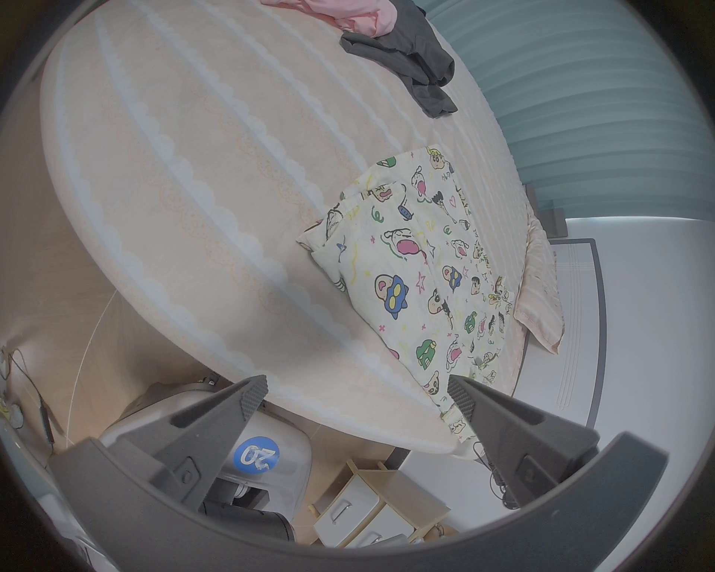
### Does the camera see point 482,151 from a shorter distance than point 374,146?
no

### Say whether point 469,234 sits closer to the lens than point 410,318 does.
no

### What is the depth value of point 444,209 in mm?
299 mm

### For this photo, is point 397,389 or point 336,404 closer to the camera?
point 336,404

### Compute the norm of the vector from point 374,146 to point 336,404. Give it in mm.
309 mm

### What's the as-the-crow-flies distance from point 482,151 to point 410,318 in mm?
588 mm

